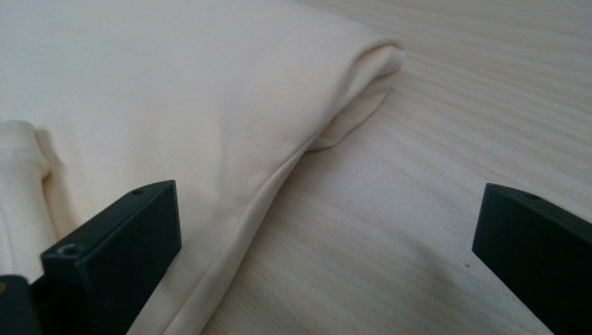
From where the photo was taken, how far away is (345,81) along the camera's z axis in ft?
0.397

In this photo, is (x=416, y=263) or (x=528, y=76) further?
(x=528, y=76)

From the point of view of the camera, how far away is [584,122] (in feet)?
0.428

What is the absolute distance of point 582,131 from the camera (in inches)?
5.06

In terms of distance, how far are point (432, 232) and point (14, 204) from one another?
5.50 inches

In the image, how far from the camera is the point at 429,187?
0.121m

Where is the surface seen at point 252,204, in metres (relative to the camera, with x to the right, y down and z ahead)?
(-0.015, 0.013, 0.105)

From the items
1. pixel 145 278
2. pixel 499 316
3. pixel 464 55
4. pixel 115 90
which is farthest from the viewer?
pixel 464 55

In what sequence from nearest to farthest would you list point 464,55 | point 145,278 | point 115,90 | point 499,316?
point 145,278 → point 499,316 → point 115,90 → point 464,55

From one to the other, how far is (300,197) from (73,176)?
8.2 centimetres

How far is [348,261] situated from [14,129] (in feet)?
0.421

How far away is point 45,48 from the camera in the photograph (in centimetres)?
16.3

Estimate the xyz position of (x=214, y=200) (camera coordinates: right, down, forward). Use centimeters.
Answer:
(-2.4, 1.0, 9.0)

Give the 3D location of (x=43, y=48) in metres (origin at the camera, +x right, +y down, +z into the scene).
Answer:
(-0.136, -0.064, 0.163)

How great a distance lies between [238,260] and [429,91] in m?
0.116

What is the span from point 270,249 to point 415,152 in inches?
2.85

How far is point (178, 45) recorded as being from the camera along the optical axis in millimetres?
153

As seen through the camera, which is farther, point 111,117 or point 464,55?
point 464,55

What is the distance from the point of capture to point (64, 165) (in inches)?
4.28

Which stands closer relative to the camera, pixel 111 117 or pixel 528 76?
pixel 111 117

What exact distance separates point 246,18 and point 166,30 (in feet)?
0.146

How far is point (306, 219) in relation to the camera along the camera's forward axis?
0.118 m

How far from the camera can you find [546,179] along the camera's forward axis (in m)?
0.119
